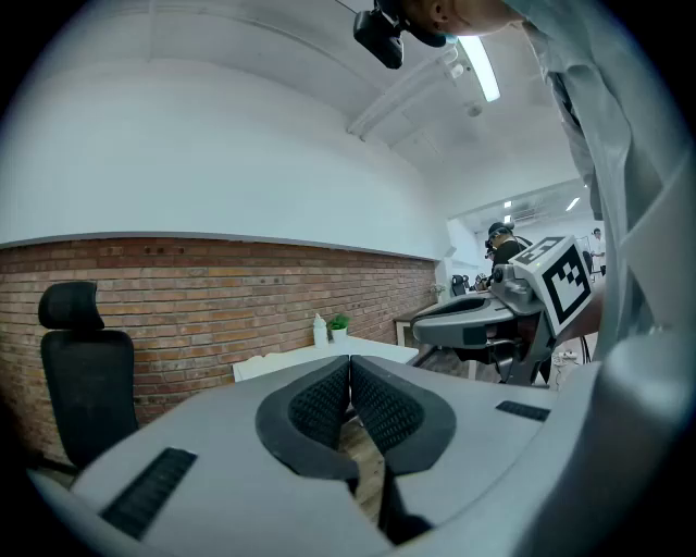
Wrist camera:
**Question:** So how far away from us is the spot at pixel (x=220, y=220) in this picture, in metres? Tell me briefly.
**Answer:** Roughly 0.73 m.

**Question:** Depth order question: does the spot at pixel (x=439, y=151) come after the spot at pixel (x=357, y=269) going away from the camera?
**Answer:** yes

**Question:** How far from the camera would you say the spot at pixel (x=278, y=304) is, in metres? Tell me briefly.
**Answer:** Maybe 1.02 m.

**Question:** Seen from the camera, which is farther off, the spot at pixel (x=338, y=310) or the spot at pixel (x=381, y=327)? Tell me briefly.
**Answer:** The spot at pixel (x=381, y=327), by depth.

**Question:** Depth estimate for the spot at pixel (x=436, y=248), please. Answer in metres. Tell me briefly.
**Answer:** Estimated at 2.53 m.

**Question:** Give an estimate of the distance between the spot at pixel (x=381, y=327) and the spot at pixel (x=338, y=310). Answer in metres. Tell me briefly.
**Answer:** Approximately 0.56 m.

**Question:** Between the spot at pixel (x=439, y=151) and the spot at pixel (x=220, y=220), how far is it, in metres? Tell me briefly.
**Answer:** ~3.67 m

